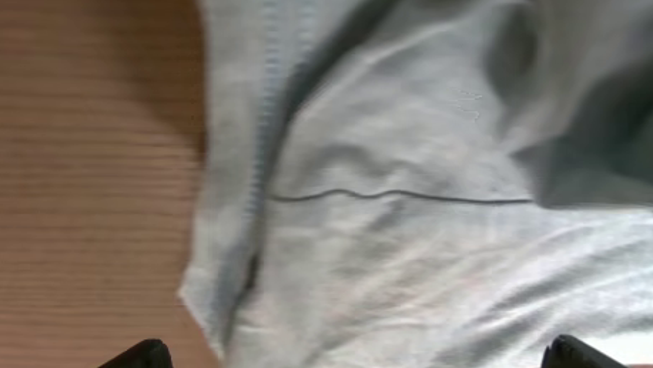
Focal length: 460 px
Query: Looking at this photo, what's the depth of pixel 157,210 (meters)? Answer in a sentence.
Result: Looking through the camera, pixel 157,210 is about 0.128 m away.
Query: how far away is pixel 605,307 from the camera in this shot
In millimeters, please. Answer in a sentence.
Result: The camera sees pixel 605,307 at a depth of 147 mm.
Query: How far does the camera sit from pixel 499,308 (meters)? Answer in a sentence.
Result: In this image, the depth of pixel 499,308 is roughly 0.148 m.
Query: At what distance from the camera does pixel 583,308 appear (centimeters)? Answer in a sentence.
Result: The depth of pixel 583,308 is 14.7 cm.
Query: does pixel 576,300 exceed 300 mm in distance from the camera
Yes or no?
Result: No
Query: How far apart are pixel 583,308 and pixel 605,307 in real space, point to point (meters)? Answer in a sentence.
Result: The vector from pixel 583,308 to pixel 605,307 has a length of 0.007 m.
